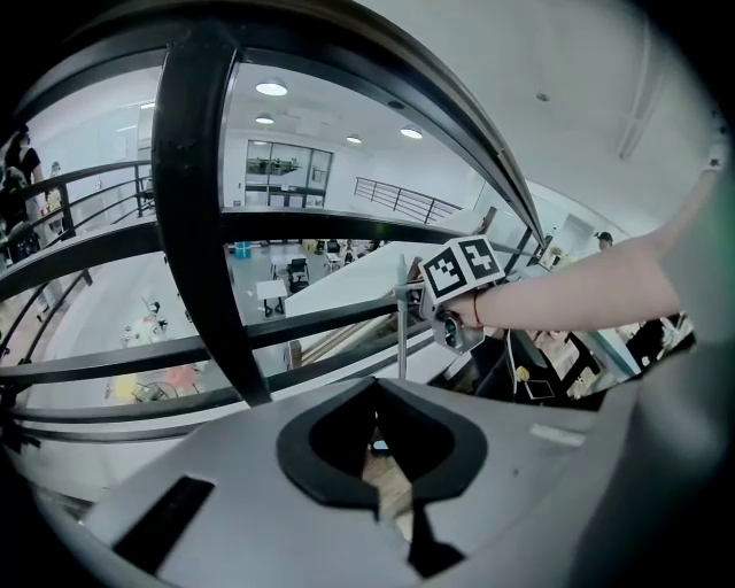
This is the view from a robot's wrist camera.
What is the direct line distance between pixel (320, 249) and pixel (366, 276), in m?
About 4.288 m.
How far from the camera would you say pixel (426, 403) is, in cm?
About 7.2 cm.
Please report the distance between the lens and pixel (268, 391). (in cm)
About 31.5 cm.
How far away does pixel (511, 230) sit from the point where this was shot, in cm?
About 334.3 cm.
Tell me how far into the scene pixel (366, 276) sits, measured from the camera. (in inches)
About 93.3 in.
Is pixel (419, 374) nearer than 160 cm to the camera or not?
Yes.
